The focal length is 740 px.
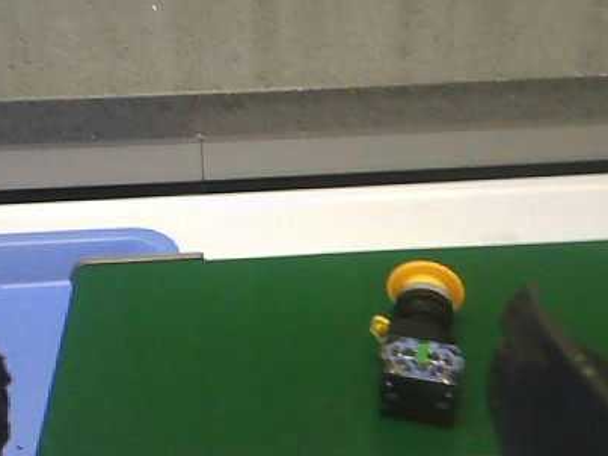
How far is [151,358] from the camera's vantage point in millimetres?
377

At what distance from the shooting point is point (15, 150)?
1.840ft

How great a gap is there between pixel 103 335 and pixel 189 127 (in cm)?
22.5

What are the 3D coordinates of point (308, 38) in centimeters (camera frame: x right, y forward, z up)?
(0.4, 63.6, 16.2)

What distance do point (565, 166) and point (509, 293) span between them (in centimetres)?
25.3

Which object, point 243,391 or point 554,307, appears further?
point 554,307

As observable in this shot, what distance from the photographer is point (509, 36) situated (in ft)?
2.135

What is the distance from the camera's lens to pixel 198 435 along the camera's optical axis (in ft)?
1.118

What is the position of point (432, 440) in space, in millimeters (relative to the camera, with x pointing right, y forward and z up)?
(58, 347, -96)

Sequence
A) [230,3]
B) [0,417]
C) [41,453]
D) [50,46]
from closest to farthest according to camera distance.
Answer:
1. [0,417]
2. [41,453]
3. [50,46]
4. [230,3]

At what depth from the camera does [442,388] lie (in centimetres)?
34.2

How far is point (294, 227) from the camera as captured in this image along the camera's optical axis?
1.901 feet

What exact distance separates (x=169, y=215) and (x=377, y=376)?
10.58 inches

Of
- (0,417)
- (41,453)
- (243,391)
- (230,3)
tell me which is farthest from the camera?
(230,3)

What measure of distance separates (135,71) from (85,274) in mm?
213

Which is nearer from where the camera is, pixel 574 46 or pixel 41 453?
pixel 41 453

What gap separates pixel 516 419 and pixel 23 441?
14.33 inches

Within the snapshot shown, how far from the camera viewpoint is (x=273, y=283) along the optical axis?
42.5 centimetres

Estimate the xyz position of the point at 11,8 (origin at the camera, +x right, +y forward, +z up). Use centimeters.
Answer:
(-27.3, 67.6, 20.5)

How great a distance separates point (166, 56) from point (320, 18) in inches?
6.04

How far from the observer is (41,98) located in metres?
0.538

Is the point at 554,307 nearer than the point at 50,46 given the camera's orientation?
Yes

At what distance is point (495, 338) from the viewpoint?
1.303 feet
